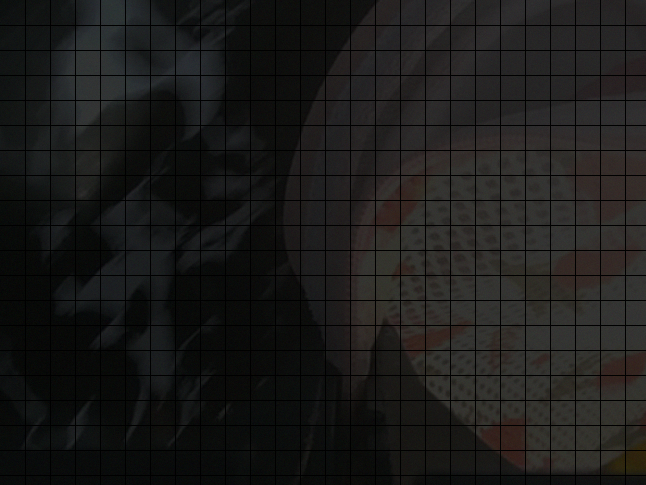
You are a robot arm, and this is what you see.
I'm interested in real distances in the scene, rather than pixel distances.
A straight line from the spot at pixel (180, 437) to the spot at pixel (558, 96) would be 10.8 cm long.
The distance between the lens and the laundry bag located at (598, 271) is 14.0 cm.
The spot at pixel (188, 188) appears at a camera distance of 11.9 cm.
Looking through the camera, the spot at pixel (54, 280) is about 10.6 cm away.
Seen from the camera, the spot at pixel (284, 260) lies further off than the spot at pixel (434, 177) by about 2.5 cm.
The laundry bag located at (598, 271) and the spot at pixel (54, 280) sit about 10.1 cm from each other.
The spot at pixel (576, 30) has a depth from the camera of 14.8 cm.
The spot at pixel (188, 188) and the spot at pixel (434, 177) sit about 4.1 cm from each other.
